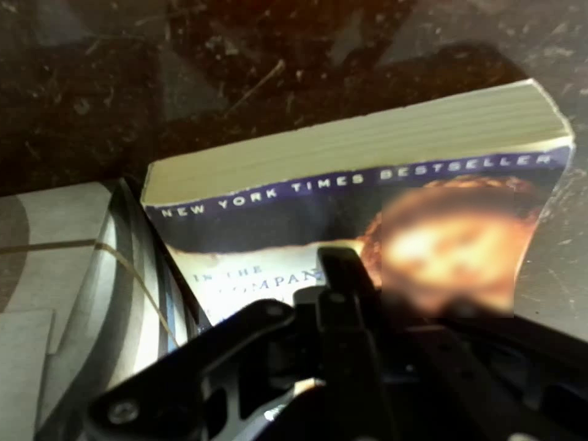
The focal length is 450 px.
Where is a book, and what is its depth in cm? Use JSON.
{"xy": [415, 184], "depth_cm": 14.4}
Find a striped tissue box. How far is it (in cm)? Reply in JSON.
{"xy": [26, 308], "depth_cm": 13.2}
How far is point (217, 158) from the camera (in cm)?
15.6
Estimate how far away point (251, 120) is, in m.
0.152
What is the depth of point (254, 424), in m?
0.113
